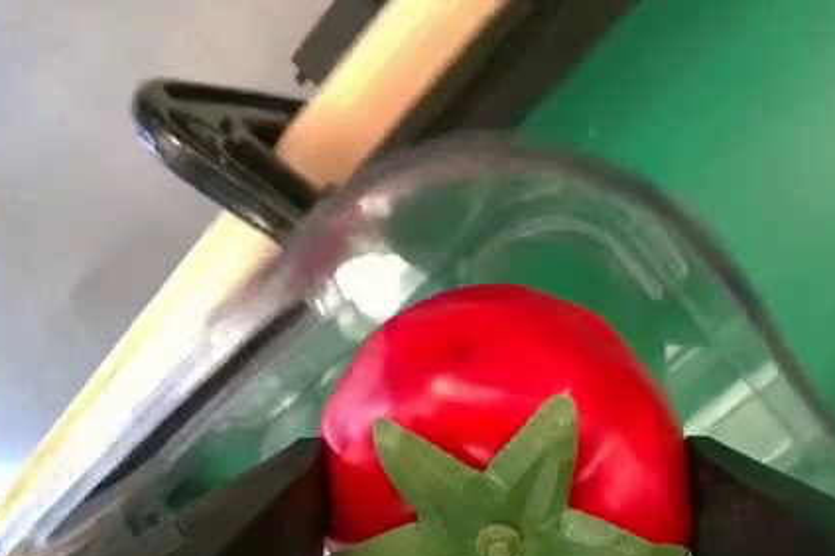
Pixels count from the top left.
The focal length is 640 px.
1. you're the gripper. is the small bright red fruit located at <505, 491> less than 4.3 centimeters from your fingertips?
Yes.
